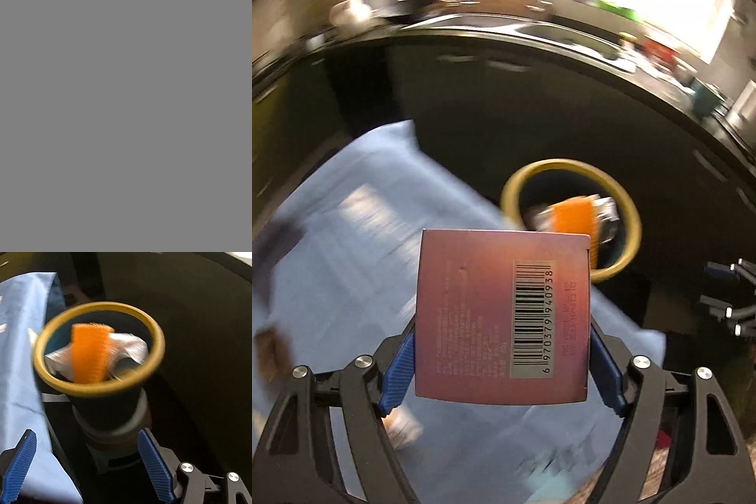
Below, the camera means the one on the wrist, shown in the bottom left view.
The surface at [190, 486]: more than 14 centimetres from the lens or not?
no
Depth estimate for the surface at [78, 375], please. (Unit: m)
approximately 0.310 metres
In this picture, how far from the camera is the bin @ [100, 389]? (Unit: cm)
approximately 23.8 centimetres
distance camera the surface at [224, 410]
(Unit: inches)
approximately 22.7 inches
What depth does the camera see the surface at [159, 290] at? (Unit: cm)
approximately 61.8 centimetres
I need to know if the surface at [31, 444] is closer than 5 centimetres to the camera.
no
